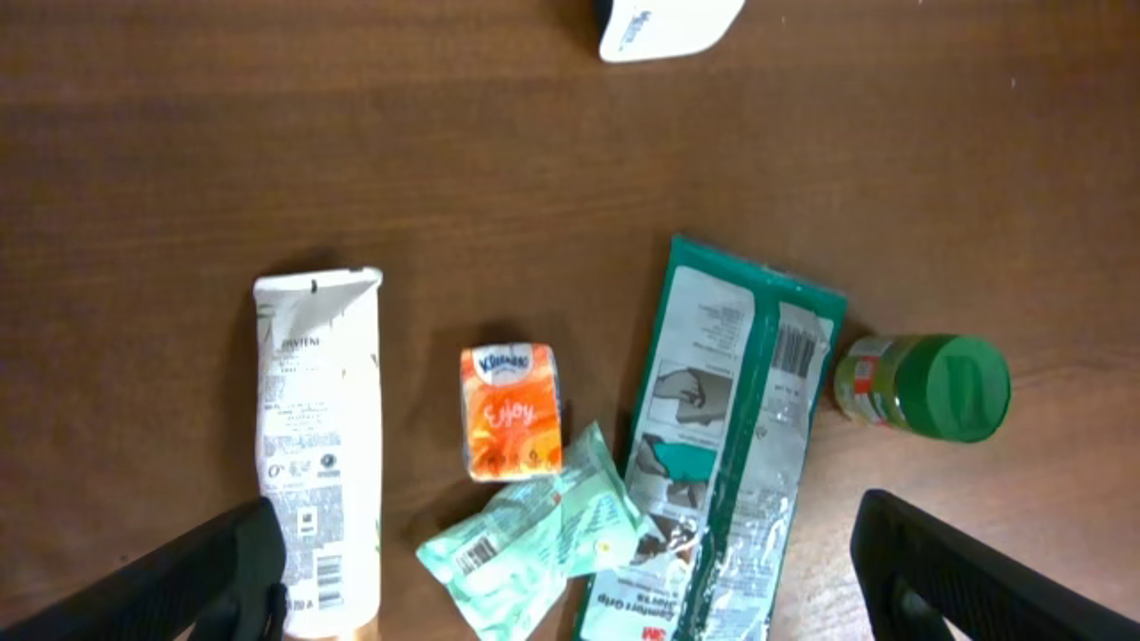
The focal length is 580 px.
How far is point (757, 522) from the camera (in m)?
0.387
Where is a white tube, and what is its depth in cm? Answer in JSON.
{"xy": [317, 310], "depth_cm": 30.9}
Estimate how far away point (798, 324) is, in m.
0.399
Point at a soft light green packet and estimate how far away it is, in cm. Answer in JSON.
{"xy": [556, 531], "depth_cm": 33.1}
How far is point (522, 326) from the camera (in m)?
0.366
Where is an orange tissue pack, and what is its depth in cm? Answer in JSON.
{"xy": [508, 373], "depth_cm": 33.5}
